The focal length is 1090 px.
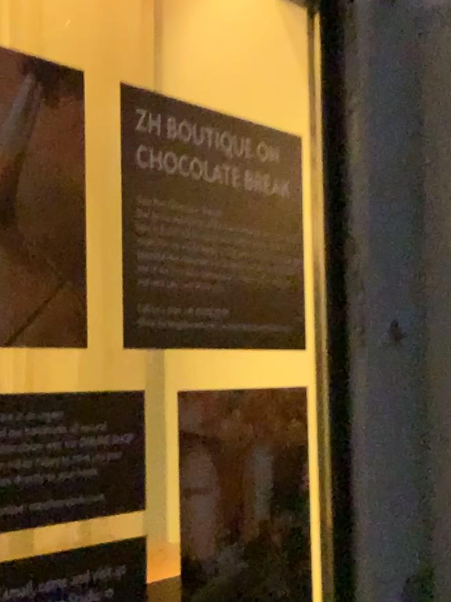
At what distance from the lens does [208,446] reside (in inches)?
89.7

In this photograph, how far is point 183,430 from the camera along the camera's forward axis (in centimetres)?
222

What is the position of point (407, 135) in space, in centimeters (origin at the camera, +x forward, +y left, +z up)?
(291, -48, 44)

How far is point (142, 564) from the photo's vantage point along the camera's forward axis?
6.86 feet

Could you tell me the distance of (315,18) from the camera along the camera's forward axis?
107 inches

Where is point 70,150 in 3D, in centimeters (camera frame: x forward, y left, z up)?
(200, 29, 28)

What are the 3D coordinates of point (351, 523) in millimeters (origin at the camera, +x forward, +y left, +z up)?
(2672, -307, -543)

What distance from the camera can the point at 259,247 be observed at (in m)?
2.48

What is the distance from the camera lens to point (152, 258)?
2173mm

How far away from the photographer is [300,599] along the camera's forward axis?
2538 mm

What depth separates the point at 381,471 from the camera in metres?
2.75

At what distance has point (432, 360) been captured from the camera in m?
2.92

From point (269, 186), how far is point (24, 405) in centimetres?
90
